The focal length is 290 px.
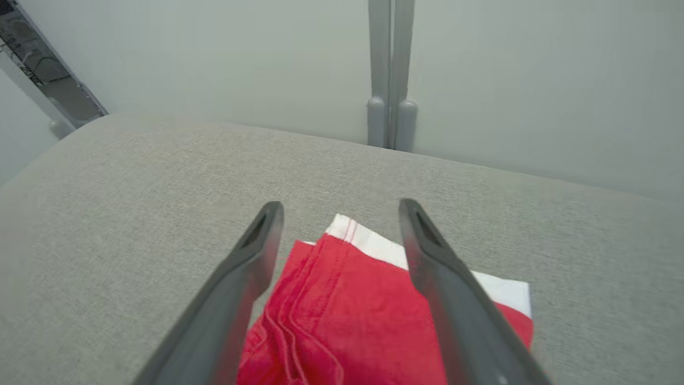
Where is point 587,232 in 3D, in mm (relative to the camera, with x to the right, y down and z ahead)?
(210, 34, 253)

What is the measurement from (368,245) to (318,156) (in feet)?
0.558

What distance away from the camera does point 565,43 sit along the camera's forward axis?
0.441m

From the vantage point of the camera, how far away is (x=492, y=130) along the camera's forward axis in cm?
59.8

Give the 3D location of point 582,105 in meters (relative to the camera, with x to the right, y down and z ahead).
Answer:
(0.414, -0.149, 0.503)

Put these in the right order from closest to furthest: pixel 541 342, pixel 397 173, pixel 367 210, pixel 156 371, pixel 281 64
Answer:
1. pixel 156 371
2. pixel 541 342
3. pixel 367 210
4. pixel 397 173
5. pixel 281 64

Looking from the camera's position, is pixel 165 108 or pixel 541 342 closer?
pixel 541 342

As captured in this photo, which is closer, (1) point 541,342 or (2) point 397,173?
(1) point 541,342

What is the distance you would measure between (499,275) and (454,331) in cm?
19.0

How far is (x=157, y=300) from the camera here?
0.235 metres

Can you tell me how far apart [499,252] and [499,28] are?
1.286 feet

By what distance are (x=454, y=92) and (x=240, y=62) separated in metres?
0.476

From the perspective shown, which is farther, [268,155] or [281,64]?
[281,64]

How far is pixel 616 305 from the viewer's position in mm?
210

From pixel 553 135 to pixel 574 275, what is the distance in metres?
0.442

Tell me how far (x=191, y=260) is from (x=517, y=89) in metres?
0.572

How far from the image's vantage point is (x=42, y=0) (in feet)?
2.255

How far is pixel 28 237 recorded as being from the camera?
0.973 ft

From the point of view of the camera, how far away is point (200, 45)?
2.150ft

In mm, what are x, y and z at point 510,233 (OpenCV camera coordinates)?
(144, 35, 255)

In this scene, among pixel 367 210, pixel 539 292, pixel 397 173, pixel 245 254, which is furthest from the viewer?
pixel 397 173

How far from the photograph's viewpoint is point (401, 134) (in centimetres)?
66.8

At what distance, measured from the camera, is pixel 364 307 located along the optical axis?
17.7 centimetres
